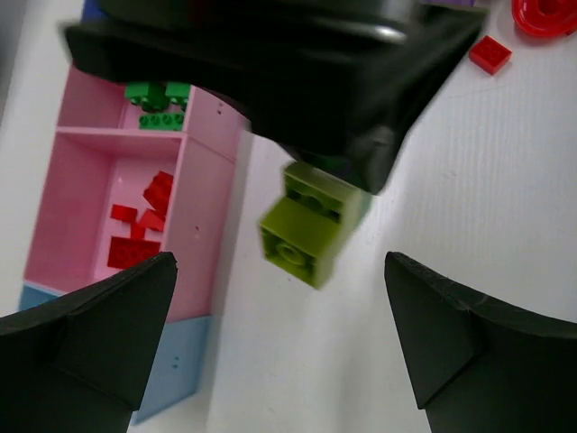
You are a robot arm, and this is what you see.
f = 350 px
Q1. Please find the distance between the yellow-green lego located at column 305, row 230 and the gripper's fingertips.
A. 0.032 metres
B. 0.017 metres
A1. B.

